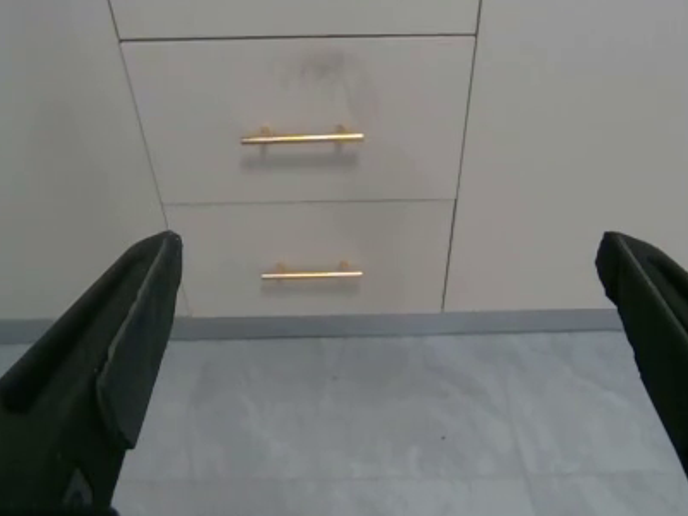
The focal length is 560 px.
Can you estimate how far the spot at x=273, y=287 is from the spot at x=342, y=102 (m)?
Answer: The distance is about 0.321 meters.
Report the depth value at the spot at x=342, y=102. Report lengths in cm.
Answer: Somewhere near 65.3 centimeters.
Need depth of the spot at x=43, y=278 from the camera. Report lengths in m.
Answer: It's about 0.838 meters away.
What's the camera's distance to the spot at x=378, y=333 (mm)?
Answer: Roughly 910 millimeters.
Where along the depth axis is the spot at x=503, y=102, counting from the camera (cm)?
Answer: It's about 66.6 centimeters away.
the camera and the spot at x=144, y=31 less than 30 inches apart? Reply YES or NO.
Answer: YES
